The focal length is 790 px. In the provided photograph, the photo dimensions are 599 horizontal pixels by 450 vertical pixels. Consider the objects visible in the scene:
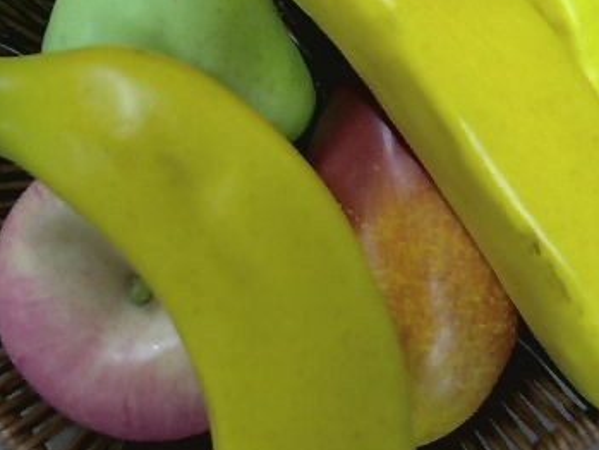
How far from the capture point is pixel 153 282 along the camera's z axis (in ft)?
0.46

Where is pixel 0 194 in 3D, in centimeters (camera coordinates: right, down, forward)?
(-9.5, -0.9, 24.6)

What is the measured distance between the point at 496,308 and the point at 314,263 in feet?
0.29

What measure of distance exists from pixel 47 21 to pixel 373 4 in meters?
0.12

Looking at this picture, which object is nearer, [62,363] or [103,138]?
[103,138]

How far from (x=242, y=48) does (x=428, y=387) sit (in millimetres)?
101

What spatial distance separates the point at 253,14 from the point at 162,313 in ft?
0.28

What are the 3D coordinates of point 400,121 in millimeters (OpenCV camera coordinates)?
(25, -26, 196)

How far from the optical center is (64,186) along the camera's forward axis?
142mm

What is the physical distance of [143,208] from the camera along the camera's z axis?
135mm

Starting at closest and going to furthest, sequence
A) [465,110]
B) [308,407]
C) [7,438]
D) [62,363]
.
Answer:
[308,407]
[465,110]
[62,363]
[7,438]

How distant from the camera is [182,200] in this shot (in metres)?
0.13

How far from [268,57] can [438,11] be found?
0.188 feet

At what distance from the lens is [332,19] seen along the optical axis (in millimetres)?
193

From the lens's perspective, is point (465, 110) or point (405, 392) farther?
point (465, 110)

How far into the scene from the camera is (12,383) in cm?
23.0

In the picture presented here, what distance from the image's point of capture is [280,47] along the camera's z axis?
0.731 ft

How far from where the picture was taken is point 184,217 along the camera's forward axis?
13.3 centimetres

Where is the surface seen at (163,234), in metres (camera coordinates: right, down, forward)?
(-0.023, 0.002, 0.135)

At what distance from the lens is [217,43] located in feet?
0.69

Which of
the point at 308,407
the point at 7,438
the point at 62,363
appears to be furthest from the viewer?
the point at 7,438

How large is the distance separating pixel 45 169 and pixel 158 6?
7.7 centimetres

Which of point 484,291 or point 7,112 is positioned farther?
point 484,291
